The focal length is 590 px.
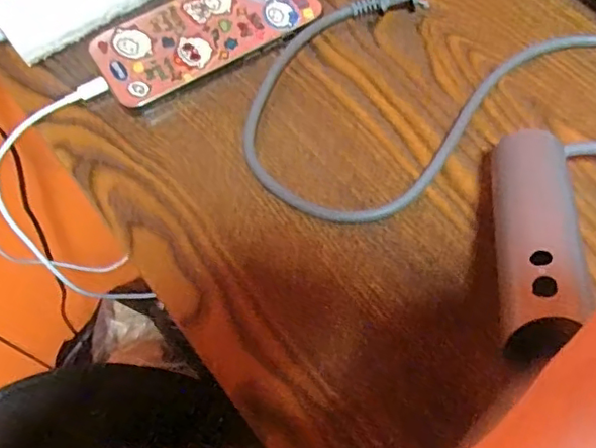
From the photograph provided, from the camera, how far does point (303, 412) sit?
0.273 metres

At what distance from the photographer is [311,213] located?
0.330m

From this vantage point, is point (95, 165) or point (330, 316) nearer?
point (330, 316)

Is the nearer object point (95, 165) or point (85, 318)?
point (95, 165)

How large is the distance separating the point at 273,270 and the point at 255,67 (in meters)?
0.138

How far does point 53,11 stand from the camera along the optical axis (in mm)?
394

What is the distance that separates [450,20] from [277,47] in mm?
113

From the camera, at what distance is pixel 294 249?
1.051ft

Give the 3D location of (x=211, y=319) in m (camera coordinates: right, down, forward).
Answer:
(-0.044, 0.049, 0.305)

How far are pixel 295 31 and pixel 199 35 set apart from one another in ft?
0.198

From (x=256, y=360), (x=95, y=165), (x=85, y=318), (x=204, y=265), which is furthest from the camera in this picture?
(x=85, y=318)

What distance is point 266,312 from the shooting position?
1.002 feet

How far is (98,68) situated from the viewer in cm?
38.3

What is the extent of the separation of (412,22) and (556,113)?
11.1 centimetres

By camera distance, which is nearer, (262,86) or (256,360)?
(256,360)

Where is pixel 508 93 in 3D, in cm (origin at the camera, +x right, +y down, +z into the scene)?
(12.7, -7.8, 35.3)

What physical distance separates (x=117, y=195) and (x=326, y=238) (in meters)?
0.122

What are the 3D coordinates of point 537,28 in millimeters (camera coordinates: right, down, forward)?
(153, -124, 377)

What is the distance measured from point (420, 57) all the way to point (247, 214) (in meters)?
0.151

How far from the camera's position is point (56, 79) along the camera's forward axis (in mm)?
411

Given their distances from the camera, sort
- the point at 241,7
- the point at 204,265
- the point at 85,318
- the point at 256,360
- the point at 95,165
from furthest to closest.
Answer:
the point at 85,318 > the point at 241,7 > the point at 95,165 > the point at 204,265 > the point at 256,360

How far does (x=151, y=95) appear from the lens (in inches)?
14.62

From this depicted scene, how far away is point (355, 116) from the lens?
0.360 m
